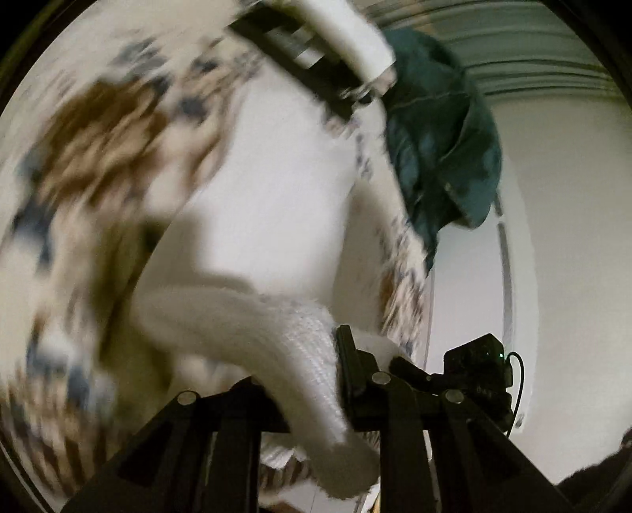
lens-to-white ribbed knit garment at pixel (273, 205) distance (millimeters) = 303
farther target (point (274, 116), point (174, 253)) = point (274, 116)
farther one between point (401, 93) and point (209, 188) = point (401, 93)
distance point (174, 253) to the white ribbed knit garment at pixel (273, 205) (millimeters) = 147
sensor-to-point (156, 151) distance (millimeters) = 175
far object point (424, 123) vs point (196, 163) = point (424, 123)
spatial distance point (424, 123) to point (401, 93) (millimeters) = 130
